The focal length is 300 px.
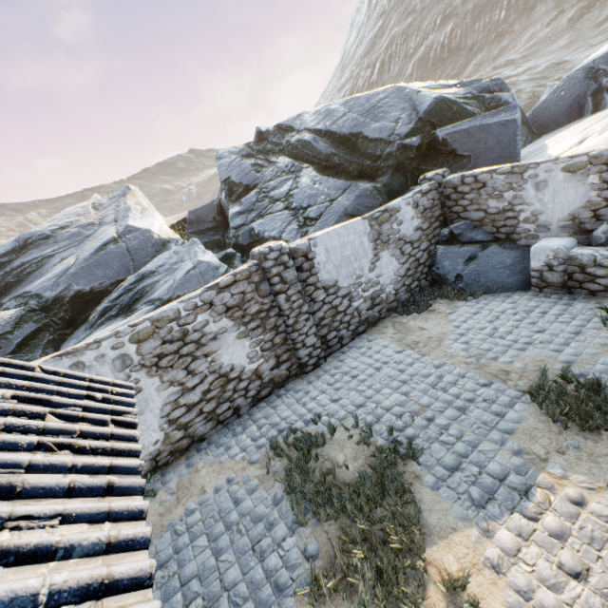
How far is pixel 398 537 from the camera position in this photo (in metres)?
3.55

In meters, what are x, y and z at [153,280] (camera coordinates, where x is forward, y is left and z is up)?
(10.84, 5.37, 0.83)

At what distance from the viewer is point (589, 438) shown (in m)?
4.14

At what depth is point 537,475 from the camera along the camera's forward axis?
12.9 feet

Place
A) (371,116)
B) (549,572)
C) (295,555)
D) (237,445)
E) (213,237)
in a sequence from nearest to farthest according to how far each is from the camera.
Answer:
(549,572), (295,555), (237,445), (371,116), (213,237)

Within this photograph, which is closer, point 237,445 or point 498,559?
point 498,559

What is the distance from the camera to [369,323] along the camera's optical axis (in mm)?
8508

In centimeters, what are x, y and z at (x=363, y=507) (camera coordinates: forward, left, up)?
(407, -80, -273)

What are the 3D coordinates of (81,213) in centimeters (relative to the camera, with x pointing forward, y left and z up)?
(1711, 1254, 511)

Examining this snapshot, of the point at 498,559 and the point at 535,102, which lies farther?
the point at 535,102

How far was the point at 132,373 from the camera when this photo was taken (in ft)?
18.4

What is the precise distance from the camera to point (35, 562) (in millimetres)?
1246

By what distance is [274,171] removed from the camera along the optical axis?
13.8 m

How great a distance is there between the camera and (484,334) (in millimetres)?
6781

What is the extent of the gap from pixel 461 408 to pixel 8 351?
1405 centimetres

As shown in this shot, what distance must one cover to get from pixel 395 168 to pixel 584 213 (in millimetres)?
6198

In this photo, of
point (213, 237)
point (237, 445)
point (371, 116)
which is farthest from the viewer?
point (213, 237)

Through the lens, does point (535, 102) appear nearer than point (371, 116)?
No

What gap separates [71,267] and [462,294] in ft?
47.6

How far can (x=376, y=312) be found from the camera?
28.2 feet

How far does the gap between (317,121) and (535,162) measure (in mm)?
9932

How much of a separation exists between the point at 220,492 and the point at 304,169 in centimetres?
1178

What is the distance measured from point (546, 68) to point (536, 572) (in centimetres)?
4676
